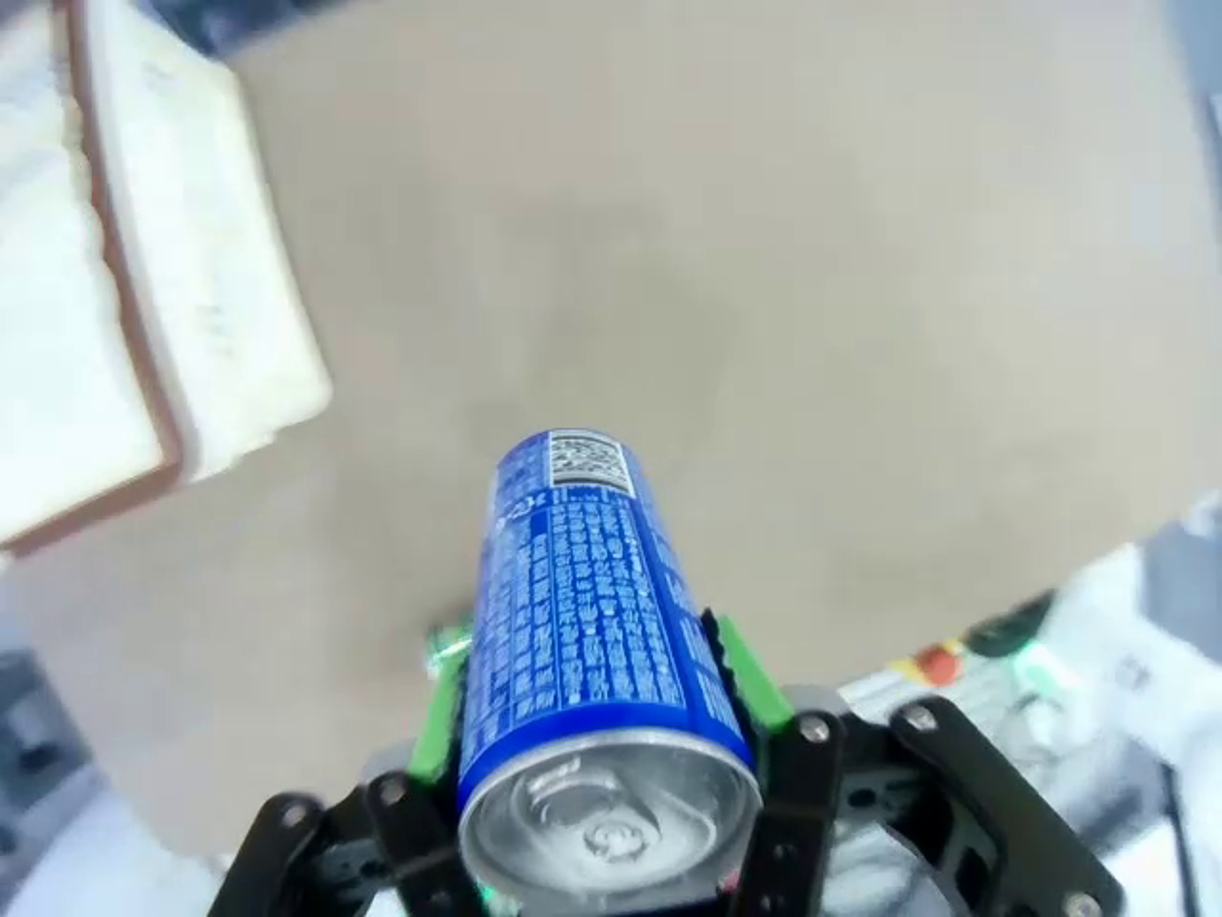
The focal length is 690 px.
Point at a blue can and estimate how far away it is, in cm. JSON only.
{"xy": [587, 621], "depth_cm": 11.4}
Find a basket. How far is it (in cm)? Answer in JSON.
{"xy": [132, 325], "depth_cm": 22.0}
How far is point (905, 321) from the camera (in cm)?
46.7
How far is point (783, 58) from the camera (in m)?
0.40
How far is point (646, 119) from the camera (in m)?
0.41
